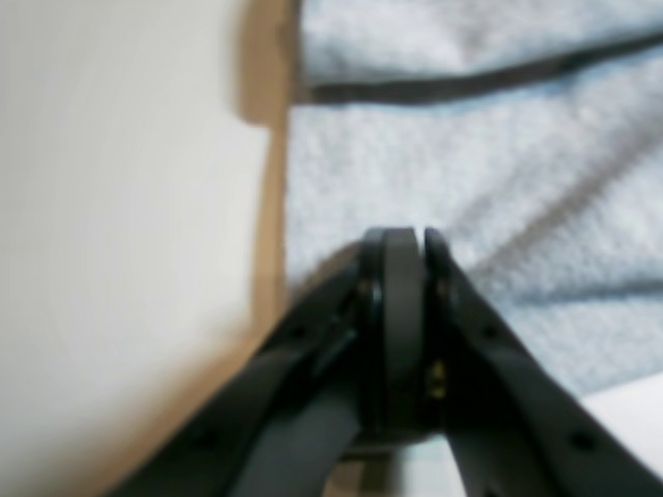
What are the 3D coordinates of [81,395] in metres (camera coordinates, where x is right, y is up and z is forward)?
(-0.063, -0.038, 0.130)

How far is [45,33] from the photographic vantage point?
6.64 inches

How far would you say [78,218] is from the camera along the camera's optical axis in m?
0.146

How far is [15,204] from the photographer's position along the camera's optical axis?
14.9 centimetres

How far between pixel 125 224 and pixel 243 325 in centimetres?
4.5

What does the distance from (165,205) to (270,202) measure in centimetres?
2.9

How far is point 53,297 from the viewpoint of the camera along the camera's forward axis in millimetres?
139

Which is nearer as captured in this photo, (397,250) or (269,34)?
(397,250)

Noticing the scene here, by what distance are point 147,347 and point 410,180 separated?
3.20 inches

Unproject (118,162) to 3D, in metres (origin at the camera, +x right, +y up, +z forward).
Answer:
(-0.060, 0.024, 0.150)

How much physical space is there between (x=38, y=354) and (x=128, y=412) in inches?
1.17

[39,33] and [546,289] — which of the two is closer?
[546,289]

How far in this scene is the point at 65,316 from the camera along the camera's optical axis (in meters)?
0.137

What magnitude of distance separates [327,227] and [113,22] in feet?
0.332

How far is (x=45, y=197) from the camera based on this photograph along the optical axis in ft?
0.490

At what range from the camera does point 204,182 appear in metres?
0.144

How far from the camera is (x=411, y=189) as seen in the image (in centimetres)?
13.0

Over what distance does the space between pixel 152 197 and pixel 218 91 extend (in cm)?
3.7

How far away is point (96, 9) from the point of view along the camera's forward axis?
0.171 meters

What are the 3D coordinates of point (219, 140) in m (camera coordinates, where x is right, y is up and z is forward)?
(-0.031, 0.031, 0.148)
